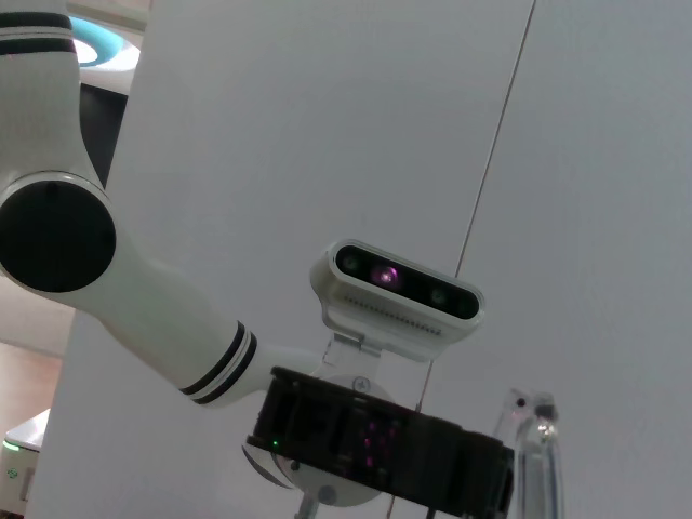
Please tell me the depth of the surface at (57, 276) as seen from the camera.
34.4 cm
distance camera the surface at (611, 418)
70.0 cm
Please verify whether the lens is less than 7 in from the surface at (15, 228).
no
